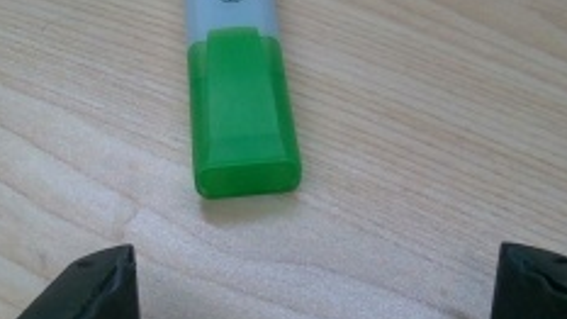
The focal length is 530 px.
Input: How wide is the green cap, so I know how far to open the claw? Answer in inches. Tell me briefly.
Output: Looks like 0.9 inches.
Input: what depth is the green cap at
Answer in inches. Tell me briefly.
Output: Maybe 4.7 inches.
